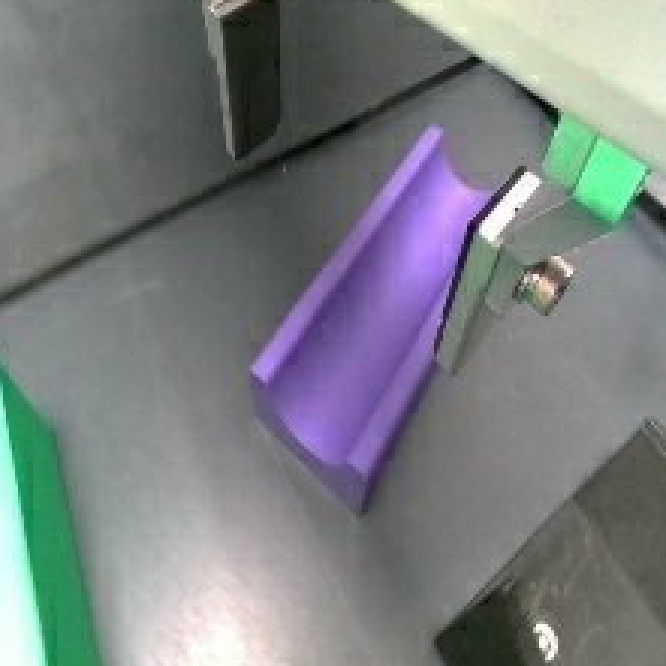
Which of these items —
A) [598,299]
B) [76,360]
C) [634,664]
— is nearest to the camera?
[634,664]

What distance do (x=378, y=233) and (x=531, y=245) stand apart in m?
0.133

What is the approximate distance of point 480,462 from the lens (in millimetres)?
219

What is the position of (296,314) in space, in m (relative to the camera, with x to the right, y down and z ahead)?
(-0.016, -0.006, 0.205)

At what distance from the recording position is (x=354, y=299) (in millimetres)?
224

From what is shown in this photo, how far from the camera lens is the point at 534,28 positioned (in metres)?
0.062

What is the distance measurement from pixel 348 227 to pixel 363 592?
149 mm

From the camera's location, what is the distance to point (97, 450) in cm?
20.9

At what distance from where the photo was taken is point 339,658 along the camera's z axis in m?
0.182

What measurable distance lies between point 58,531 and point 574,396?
23.4 cm

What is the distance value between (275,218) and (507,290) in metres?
0.184

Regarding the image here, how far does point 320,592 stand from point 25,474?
116mm

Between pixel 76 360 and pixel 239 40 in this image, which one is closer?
pixel 239 40

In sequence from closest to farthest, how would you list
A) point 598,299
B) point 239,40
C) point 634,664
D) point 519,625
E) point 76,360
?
1. point 519,625
2. point 239,40
3. point 634,664
4. point 76,360
5. point 598,299

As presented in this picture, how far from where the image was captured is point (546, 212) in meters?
0.100

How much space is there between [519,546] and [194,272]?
187mm

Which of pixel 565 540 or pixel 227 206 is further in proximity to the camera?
pixel 227 206

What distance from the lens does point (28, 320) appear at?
23.5cm

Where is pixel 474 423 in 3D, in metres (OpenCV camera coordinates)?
(0.067, 0.032, 0.227)

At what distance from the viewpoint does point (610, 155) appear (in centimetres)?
8.9

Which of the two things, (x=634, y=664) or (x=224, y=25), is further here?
(x=634, y=664)

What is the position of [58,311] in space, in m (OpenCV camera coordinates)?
(-0.143, -0.008, 0.239)

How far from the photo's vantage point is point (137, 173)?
25.2 cm
